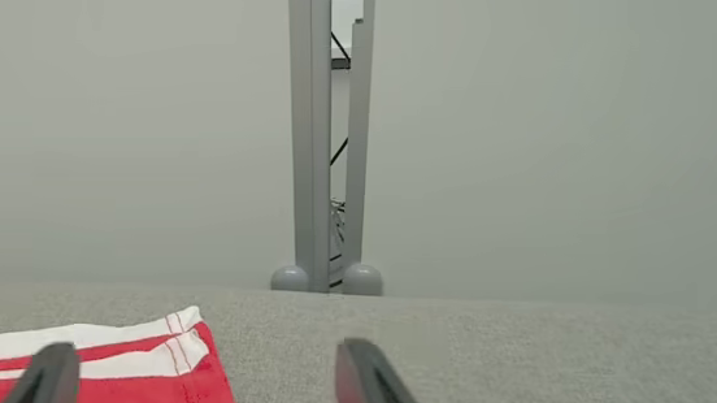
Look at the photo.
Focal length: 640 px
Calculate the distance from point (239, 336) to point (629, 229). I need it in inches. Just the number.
17.7
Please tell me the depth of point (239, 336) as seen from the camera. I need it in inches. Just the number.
12.3
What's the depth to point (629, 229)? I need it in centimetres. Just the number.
65.0
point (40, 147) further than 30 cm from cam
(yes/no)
yes
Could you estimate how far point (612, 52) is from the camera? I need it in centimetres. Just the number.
59.4
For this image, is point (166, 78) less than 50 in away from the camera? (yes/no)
yes
